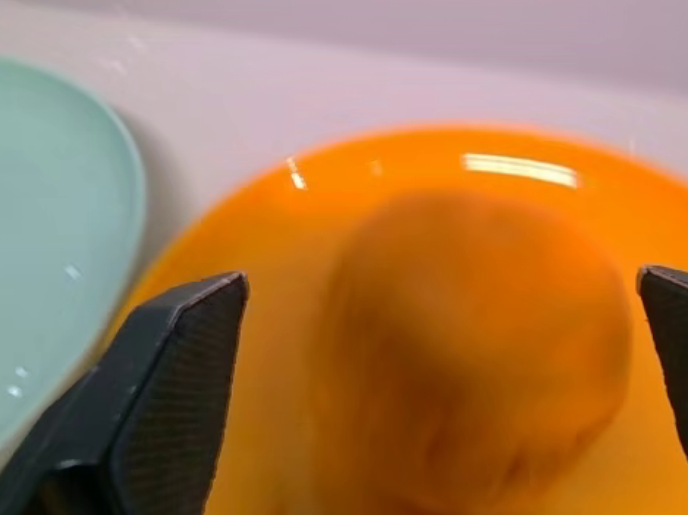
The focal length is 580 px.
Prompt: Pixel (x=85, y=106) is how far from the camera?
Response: I'd estimate 22.1 cm.

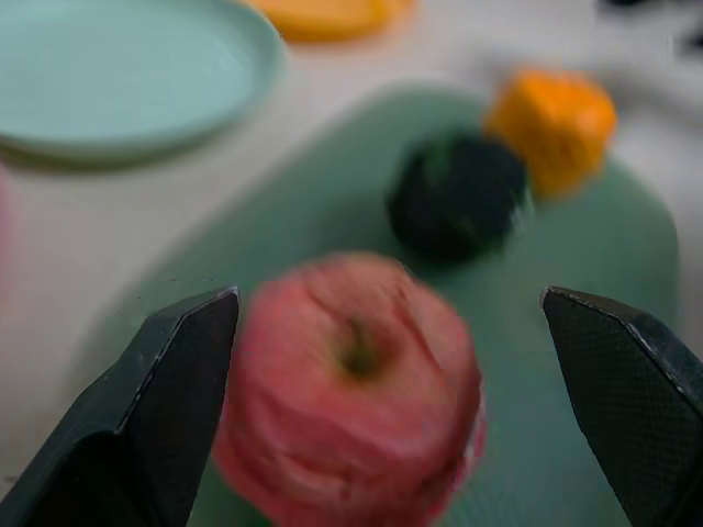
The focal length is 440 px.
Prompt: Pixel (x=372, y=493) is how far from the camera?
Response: I'd estimate 9.0 cm.

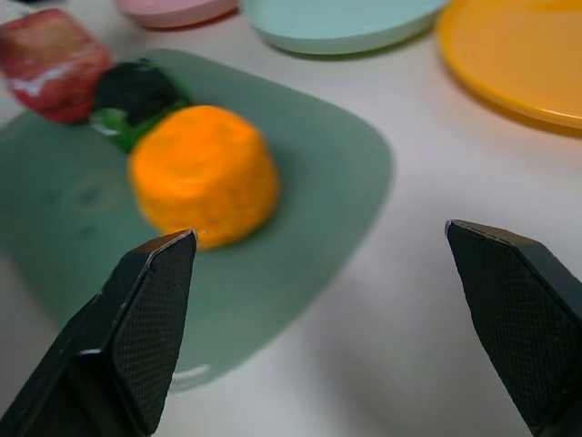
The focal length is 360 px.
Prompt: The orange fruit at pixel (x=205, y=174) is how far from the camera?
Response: I'd estimate 15.5 cm.

